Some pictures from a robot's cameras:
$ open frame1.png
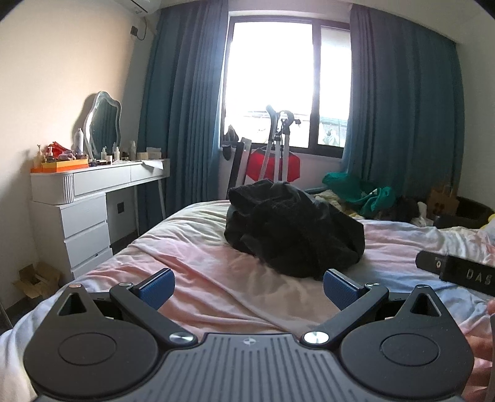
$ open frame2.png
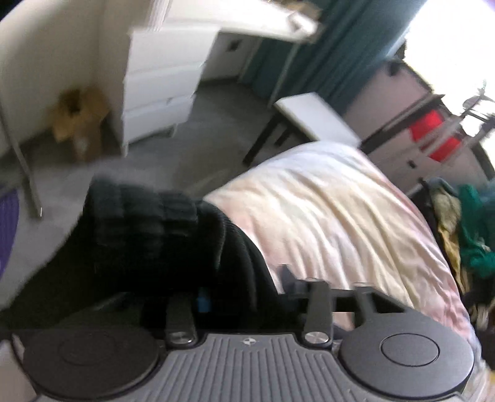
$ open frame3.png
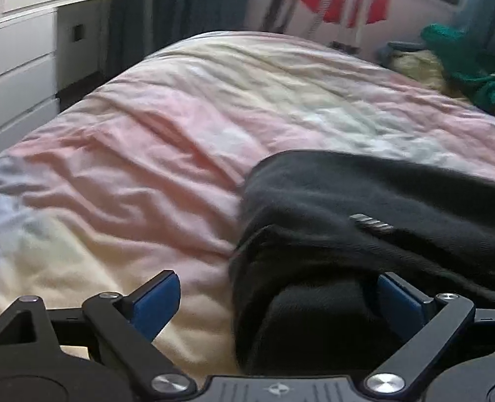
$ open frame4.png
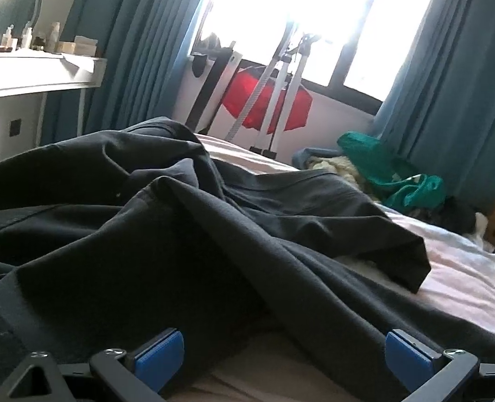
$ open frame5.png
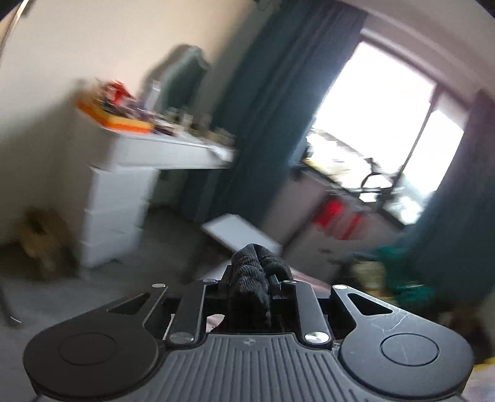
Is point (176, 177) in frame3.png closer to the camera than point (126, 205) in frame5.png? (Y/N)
Y
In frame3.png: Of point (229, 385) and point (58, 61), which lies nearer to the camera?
point (229, 385)
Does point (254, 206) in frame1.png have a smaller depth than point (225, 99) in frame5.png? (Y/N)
Y
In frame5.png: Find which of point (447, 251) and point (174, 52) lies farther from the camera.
point (447, 251)
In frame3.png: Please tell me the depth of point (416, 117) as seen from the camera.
62.6 centimeters
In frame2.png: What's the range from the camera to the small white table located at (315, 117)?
101.3 centimeters
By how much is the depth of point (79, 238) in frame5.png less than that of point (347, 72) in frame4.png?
103.0 centimeters
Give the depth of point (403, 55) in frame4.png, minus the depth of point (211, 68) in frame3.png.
121.4 centimeters
